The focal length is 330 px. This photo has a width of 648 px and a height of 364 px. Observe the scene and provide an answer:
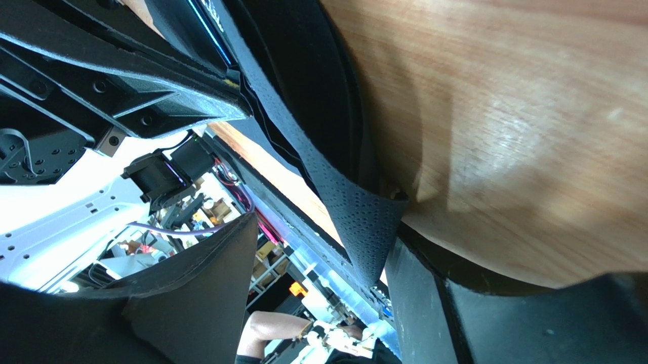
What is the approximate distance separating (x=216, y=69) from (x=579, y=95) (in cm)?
17.1

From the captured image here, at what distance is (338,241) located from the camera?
0.311 m

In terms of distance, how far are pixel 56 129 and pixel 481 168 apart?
0.300 m

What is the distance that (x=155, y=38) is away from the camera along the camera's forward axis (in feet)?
0.515

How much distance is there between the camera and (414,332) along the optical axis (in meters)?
0.096

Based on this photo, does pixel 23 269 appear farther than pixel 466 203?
Yes

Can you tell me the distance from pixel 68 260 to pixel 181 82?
16.92 inches

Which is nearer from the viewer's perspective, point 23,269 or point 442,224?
point 442,224

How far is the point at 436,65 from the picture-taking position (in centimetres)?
6.5

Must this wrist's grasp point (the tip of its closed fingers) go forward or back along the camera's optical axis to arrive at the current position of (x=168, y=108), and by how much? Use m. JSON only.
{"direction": "forward", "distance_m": 0.034}

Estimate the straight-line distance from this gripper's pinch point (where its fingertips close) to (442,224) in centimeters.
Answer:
5.7

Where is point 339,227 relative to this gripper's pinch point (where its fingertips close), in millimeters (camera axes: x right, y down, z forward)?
(8, 1, -24)

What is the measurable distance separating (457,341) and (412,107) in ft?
0.174

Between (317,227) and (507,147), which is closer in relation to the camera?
(507,147)

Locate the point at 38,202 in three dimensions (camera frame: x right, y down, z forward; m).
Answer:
(-0.334, 0.026, 0.383)

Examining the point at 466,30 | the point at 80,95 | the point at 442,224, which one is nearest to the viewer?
the point at 466,30

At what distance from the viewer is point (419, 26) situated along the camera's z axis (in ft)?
0.203

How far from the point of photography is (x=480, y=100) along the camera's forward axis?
0.063 meters

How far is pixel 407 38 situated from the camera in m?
0.066

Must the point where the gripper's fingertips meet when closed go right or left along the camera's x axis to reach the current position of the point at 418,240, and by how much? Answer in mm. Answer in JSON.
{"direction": "right", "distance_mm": 32}

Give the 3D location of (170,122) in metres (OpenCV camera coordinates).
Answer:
(-0.088, -0.035, 0.191)

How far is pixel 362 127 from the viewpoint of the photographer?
9.8 centimetres

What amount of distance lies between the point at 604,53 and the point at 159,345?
8.6 centimetres

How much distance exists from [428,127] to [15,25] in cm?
17.2

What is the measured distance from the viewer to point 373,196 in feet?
0.328

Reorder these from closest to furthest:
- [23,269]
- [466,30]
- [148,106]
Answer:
1. [466,30]
2. [148,106]
3. [23,269]

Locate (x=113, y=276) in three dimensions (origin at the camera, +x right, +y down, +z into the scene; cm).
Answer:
(-56.1, 25.9, 87.8)
